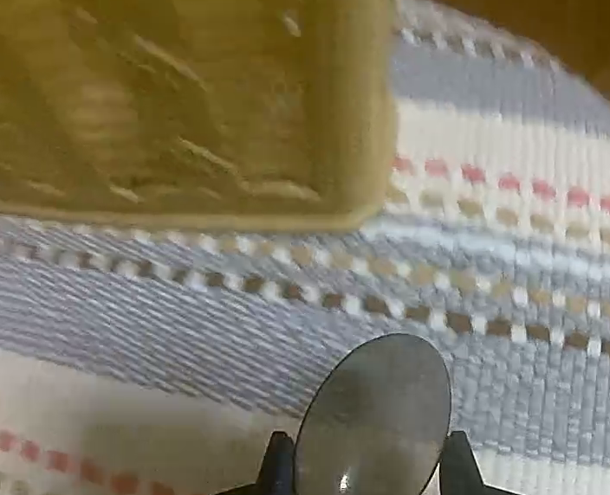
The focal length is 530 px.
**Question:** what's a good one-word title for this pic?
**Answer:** stripes

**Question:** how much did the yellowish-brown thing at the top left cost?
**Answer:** i can't tell what it cost from a photo.

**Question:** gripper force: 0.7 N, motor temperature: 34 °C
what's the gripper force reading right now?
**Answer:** the gripper force is reading 0.7 N.

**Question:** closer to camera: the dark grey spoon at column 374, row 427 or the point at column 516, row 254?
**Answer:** the dark grey spoon at column 374, row 427

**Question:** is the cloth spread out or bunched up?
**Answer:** spread out flat

